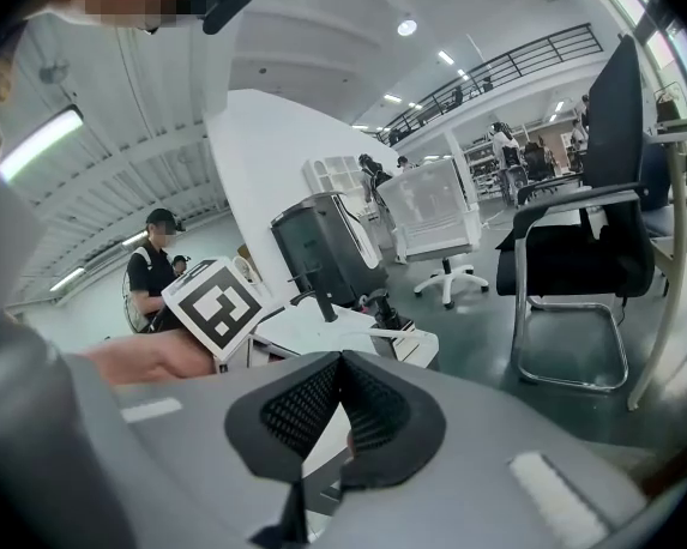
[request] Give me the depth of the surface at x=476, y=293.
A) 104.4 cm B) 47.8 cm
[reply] A
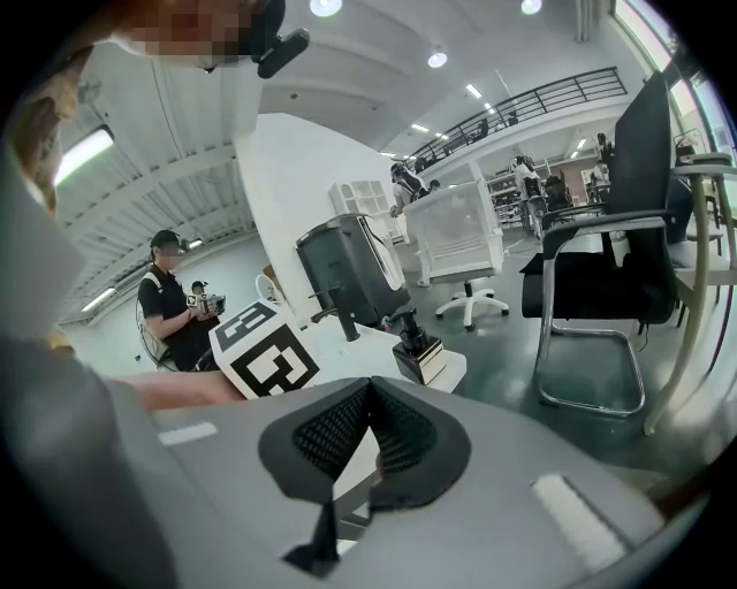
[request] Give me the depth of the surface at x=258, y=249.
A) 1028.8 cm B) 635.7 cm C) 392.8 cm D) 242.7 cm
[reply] C
